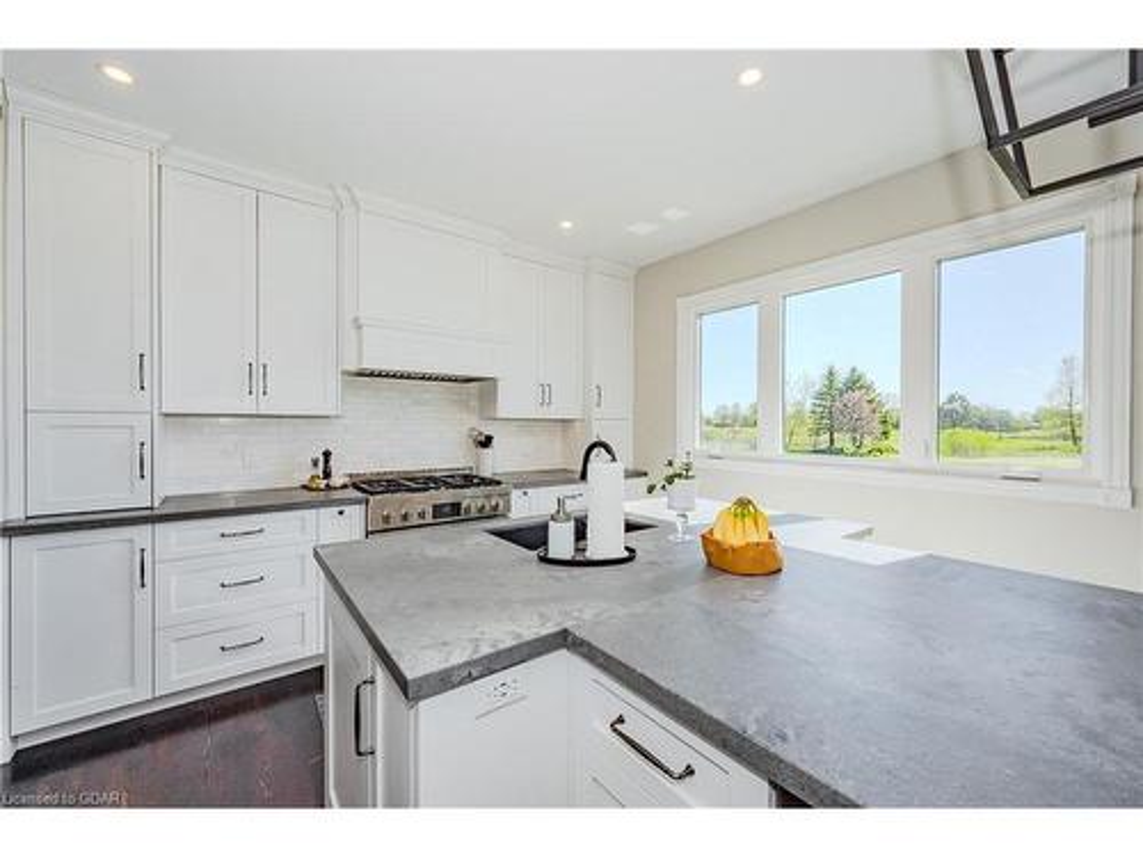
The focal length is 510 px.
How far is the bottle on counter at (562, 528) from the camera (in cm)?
141.2
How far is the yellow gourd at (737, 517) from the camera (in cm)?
137.2
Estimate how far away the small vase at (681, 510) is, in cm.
172.2
